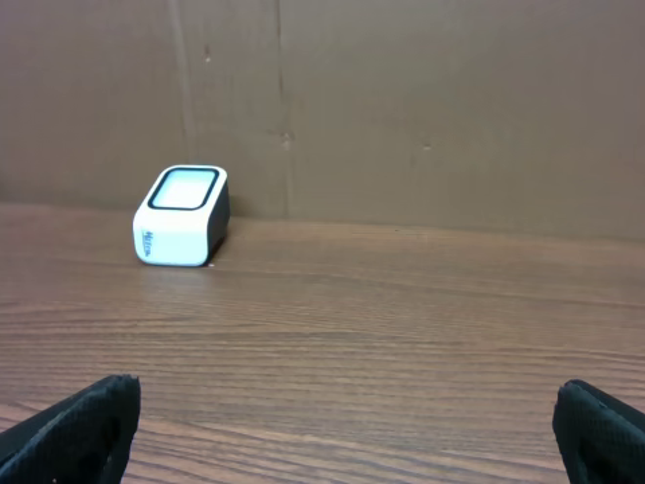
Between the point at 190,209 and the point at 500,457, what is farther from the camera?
the point at 190,209

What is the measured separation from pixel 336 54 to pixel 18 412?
483mm

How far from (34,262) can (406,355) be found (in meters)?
0.46

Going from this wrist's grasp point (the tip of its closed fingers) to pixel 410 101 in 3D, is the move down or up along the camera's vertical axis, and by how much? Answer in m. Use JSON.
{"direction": "up", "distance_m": 0.214}

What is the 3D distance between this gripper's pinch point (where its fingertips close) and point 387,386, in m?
0.27

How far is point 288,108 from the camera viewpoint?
1.921 feet

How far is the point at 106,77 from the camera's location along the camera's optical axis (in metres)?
0.62

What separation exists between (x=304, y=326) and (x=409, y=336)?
0.10 meters

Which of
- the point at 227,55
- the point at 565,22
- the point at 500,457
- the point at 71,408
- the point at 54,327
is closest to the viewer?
the point at 71,408

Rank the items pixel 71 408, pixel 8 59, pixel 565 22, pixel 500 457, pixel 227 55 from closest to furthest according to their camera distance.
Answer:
1. pixel 71 408
2. pixel 500 457
3. pixel 565 22
4. pixel 227 55
5. pixel 8 59

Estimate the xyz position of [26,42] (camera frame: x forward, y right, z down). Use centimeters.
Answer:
(62.0, -40.8, -27.6)

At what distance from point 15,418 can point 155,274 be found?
0.676 feet

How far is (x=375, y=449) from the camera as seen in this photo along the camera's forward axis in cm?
29.3

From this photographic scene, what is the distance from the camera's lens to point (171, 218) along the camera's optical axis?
50.7cm

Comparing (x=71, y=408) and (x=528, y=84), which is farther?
(x=528, y=84)

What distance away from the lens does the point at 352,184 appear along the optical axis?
61.4 centimetres

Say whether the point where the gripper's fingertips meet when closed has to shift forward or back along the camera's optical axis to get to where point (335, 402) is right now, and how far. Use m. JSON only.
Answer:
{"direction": "forward", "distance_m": 0.236}

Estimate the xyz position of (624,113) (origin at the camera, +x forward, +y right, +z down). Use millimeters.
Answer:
(505, 367, -156)

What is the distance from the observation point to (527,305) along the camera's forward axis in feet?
1.43

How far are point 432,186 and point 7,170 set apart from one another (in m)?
0.67

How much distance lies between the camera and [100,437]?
8.5cm

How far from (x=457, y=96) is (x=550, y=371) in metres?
0.34

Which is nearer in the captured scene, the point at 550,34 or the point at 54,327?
the point at 54,327

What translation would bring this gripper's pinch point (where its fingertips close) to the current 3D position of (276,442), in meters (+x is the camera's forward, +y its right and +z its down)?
(0.206, -0.037, 0.103)

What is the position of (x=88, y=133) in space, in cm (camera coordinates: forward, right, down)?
(66.3, -34.7, -16.0)

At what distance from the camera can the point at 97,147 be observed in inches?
26.30

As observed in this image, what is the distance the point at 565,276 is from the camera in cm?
48.8
